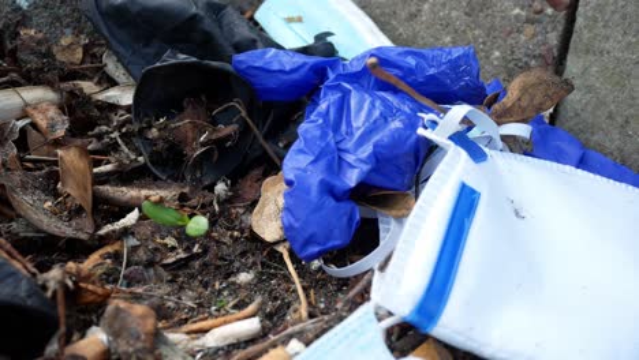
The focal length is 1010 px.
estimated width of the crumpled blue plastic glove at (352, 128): 11.7cm
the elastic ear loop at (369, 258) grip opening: 0.6cm
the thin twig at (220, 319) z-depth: 54.7cm
